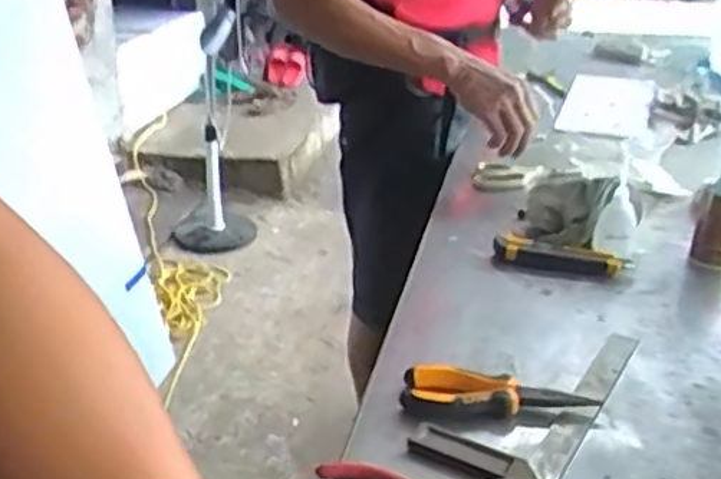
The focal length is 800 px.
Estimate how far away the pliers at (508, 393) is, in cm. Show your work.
Edges: (400, 395), (602, 402)
Physical span across the line of sight ≈ 16.7 cm
Span in the image = sqrt((602 - 400)^2 + (402 - 395)^2) = 202 px
Depth = focal length * physical span / span in the image = 800 * 16.7 / 202 = 66.1 cm
